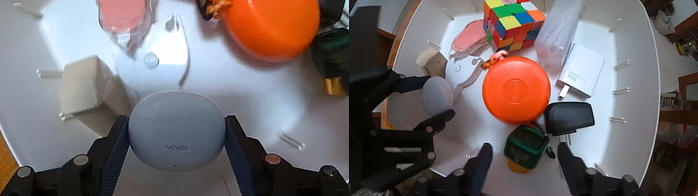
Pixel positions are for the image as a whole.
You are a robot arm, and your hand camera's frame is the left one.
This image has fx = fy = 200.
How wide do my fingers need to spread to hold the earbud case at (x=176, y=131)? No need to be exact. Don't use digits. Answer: five centimetres
